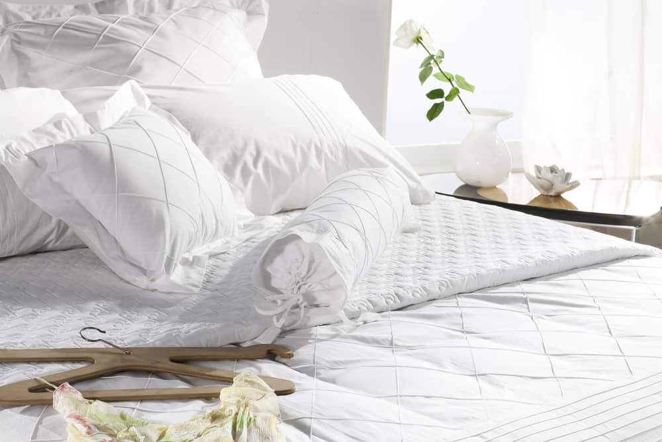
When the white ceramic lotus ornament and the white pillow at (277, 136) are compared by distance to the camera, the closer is the white pillow.
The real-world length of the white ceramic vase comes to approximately 0.19 m.
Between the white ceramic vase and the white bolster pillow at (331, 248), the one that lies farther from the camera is the white ceramic vase.
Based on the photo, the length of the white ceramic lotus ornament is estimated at 0.13 m.
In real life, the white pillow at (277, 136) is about 0.73 m long.
